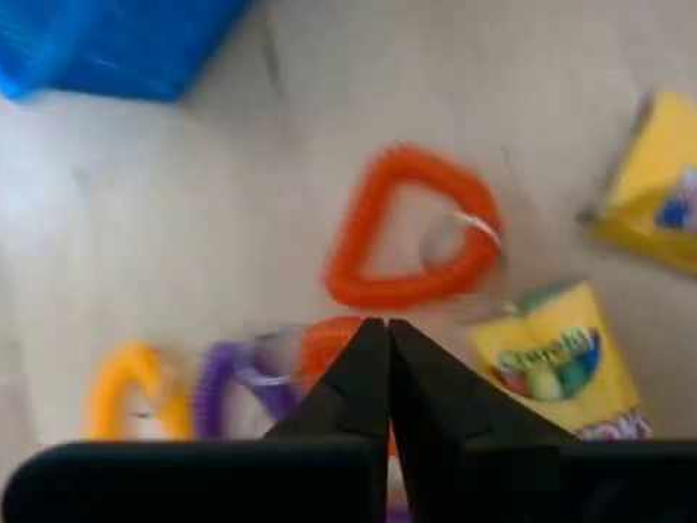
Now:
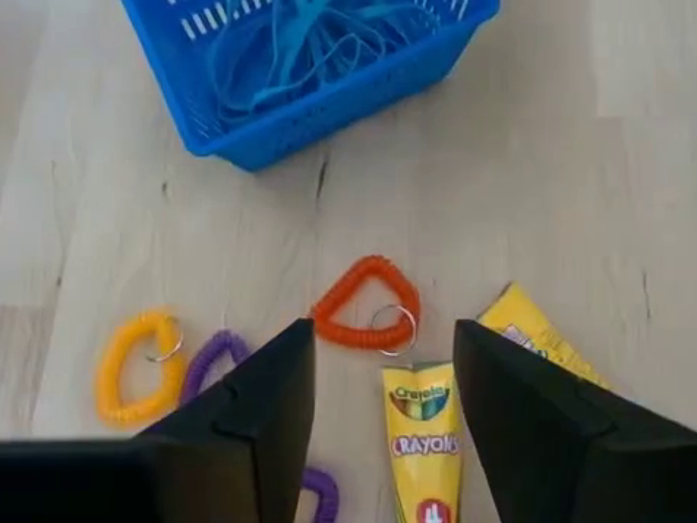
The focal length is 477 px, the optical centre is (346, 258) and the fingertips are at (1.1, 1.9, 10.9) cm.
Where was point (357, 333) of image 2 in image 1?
[405, 281]
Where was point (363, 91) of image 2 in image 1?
out of view
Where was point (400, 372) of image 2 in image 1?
[498, 324]
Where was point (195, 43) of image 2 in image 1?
out of view
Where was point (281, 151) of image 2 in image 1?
[196, 49]
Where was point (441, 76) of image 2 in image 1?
out of view
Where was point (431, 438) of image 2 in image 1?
[592, 429]
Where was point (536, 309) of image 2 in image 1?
out of view
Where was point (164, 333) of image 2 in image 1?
[146, 373]
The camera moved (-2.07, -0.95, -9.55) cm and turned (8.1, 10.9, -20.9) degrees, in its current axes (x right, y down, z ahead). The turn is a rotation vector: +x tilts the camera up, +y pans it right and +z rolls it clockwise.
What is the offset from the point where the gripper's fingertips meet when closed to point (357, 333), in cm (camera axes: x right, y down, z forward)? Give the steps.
In image 1: (405, 281)
Lens distortion: small
Without the rotation = (405, 281) rotated by (-8.1, -10.9, 20.9) degrees = (291, 351)
Shift in x = 291 - 357 = -66 px
Pixels from centre = 291 - 346 = -55 px
Depth = (focal length × move right - pixels from centre × move ahead) / shift = (477 × (-2.07) - (-55) × (-9.55)) / (-66) = (-987.39 - 525.25) / (-66) = -1512.64 / (-66) = 22.9 cm
Right of the camera = (x - centre x) × depth / focal length = (357 - 346) × 22.9 / 477 = 0.5 cm
Down from the camera = (y - centre y) × depth / focal length = (333 - 258) × 22.9 / 477 = 3.6 cm
Offset = (right, down, depth) - fingertips = (0.5, 3.6, 22.9) - (1.1, 1.9, 10.9) = (-0.6, 1.7, 12.0) cm
Would the fingertips close on that exact spot? no
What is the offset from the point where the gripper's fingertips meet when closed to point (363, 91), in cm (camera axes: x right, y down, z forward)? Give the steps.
In image 1: out of view, so can't triangulate
Estimated depth ≈ 22.9 cm
Right of the camera = (x - centre x) × depth / focal length = (363 - 346) × 22.9 / 477 = 0.8 cm
Down from the camera = (y - centre y) × depth / focal length = (91 - 258) × 22.9 / 477 = -8.0 cm
Offset = (right, down, depth) - fingertips = (0.8, -8.0, 22.9) - (1.1, 1.9, 10.9) = (-0.3, -9.9, 12.0) cm
Would the fingertips close on that exact spot? no
